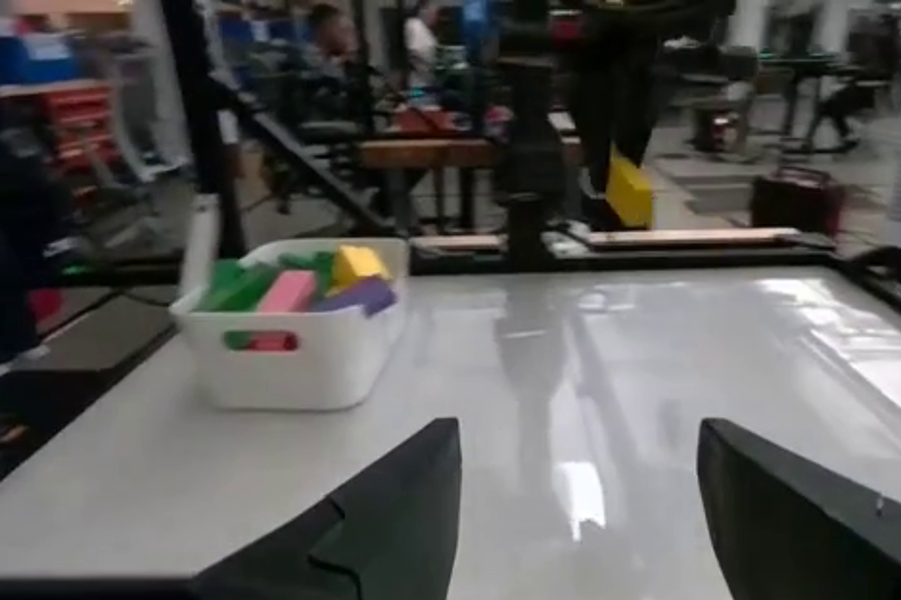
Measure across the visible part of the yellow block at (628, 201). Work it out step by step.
True span ≈ 4.1 cm
Edges: (628, 161), (628, 225)
Span in pixels = 225 − 161 = 64 px
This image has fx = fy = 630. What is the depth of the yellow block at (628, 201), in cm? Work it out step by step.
Distance = focal length × true span ÷ span in pixels = 630 × 4.1 ÷ 64 = 40.4 cm
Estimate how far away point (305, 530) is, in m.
0.067
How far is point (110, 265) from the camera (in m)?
0.787
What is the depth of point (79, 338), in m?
0.619
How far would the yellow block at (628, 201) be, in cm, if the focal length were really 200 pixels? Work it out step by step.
Distance = focal length × true span ÷ span in pixels = 200 × 4.1 ÷ 64 = 12.8 cm
